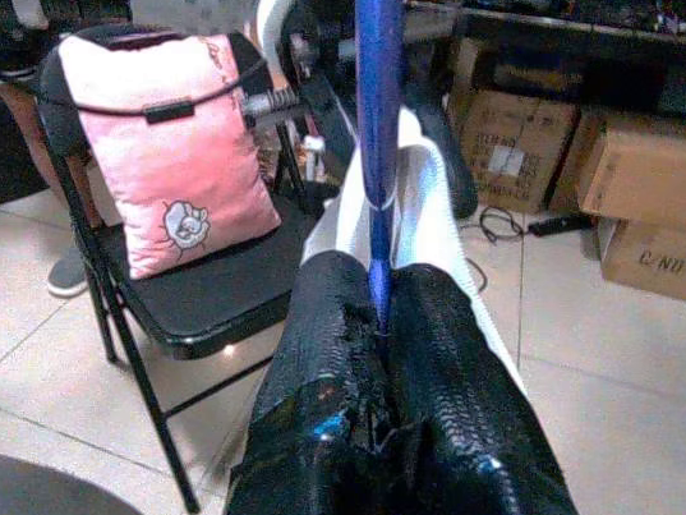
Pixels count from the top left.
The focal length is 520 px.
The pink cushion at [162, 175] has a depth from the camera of 815 mm.
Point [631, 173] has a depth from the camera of 1214 mm.
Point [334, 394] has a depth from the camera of 61 mm.
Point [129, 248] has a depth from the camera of 834 mm.
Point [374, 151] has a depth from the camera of 81 mm.
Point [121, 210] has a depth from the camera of 813 mm.
